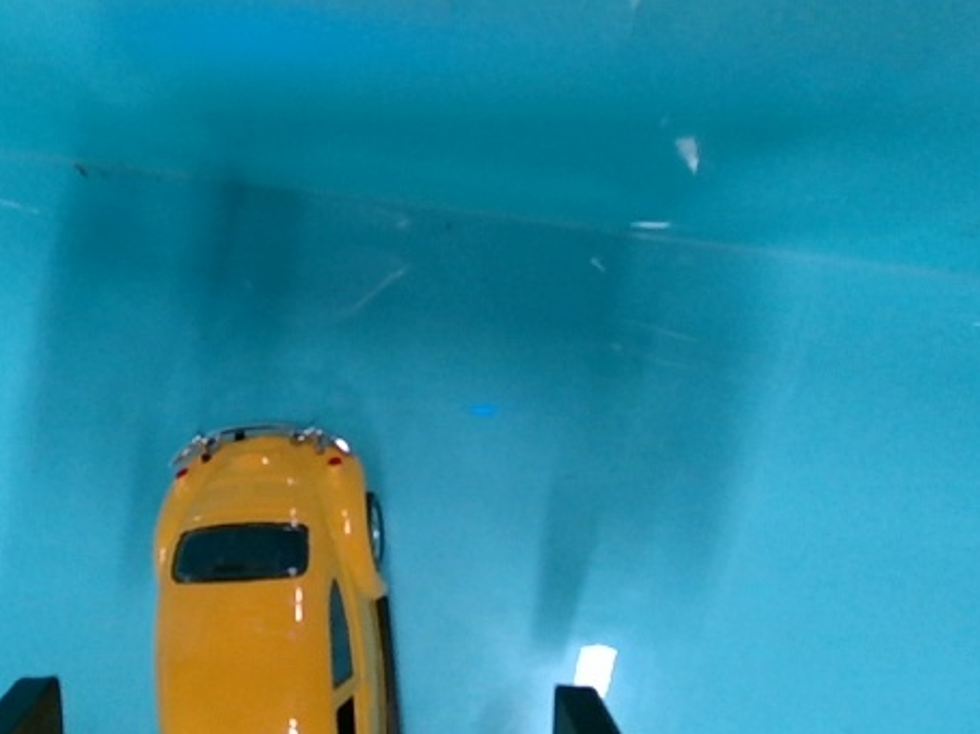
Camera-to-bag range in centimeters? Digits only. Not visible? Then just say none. none
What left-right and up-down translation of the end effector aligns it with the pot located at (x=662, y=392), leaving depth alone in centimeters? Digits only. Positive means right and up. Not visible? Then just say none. none
Sideways and up-down adjustment to point the claw at the yellow beetle car located at (x=275, y=689) in centimeters? Digits only. Use signs: + is right and up. Not visible? Then just say none. (-1, 1)
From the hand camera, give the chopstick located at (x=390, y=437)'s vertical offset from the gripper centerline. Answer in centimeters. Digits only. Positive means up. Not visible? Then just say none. none
